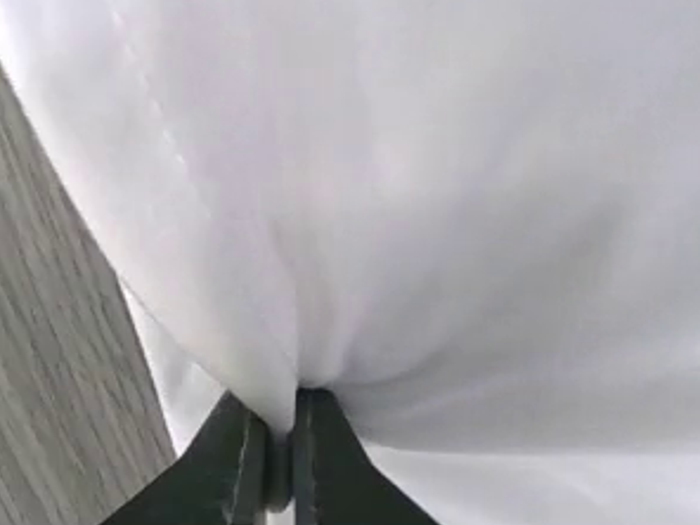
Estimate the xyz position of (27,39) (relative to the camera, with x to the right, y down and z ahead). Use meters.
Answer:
(-0.041, -0.029, 0.117)

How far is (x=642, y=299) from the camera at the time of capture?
137 mm

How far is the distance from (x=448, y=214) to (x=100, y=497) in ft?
0.279

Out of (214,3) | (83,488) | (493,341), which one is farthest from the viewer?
(83,488)

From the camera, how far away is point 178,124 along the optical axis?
12.5 centimetres

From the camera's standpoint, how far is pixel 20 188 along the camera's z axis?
13.1 centimetres

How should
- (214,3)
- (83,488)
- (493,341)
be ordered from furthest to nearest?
(83,488) > (493,341) > (214,3)

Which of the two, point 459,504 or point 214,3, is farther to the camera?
point 459,504

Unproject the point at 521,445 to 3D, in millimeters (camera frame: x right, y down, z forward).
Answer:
(28, 30, 154)

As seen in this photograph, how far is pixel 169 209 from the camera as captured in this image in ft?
0.426

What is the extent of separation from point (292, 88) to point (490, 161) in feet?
0.093

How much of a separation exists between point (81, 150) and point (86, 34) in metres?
0.016

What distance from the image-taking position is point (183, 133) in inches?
4.95

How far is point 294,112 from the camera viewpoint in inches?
4.87

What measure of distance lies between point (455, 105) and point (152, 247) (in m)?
0.047

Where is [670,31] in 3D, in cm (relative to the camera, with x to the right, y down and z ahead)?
(3.9, -2.8, 11.8)

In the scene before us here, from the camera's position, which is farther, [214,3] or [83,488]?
[83,488]

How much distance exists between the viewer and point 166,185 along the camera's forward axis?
129mm

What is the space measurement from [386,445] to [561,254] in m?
0.045

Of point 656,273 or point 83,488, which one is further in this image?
point 83,488

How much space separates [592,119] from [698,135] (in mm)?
14

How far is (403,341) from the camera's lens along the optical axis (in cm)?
14.0

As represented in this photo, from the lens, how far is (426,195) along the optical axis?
0.422ft
